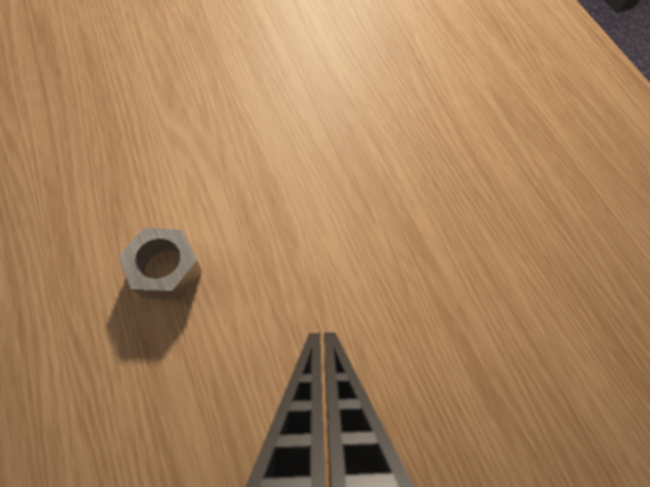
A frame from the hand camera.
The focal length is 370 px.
**Along the viewing direction, how far away is the nut at column 151, row 247? I need it in centimetres. Format: JSON**
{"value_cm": 15.2}

**I'm wondering how far the spot at column 645, row 29 is from the nut at column 151, row 247. I need it in centimetres. Format: JSON**
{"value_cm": 244.2}

**Compute the depth of the spot at column 571, row 150 in camera coordinates. I need it in centimetres. Format: JSON**
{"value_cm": 21.7}

**From this vantage point, how far off is the spot at column 264, row 363? I need it in centimetres. Format: JSON**
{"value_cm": 14.8}

